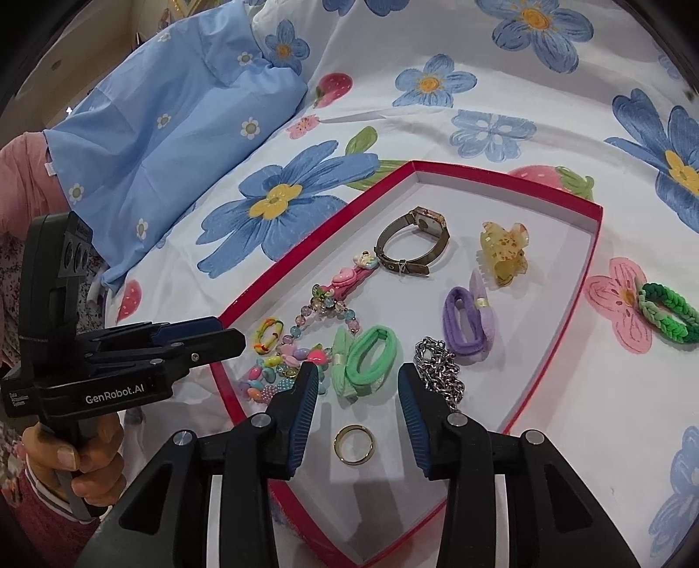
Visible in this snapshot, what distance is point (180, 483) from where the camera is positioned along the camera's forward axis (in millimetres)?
45

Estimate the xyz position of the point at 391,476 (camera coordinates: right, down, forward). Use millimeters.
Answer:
(19, 90, 117)

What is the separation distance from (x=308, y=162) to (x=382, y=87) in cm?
21.6

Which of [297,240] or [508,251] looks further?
[297,240]

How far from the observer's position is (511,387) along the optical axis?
4.81 inches

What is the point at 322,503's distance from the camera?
116 millimetres

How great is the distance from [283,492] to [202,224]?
1.372 feet

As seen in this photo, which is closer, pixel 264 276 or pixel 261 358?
pixel 261 358

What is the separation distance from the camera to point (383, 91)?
0.377 m

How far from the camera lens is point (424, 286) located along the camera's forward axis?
189mm

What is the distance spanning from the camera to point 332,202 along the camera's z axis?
0.283 metres

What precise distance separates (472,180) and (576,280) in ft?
0.466

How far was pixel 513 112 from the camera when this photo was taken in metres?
0.247

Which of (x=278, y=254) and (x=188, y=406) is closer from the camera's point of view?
(x=188, y=406)

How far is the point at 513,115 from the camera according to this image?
240mm

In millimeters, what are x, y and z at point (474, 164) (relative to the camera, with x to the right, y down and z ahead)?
(140, -160, 265)

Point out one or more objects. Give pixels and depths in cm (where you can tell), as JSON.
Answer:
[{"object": "blue pillow", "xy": [166, 127], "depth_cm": 45.8}, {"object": "purple hair tie", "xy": [468, 319]}, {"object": "green braided bracelet", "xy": [669, 313]}, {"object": "green hair tie", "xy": [365, 363]}, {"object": "gold ring", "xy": [355, 444]}, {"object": "shallow red tray", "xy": [539, 306], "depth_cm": 14.4}]

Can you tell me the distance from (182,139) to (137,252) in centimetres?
26.4
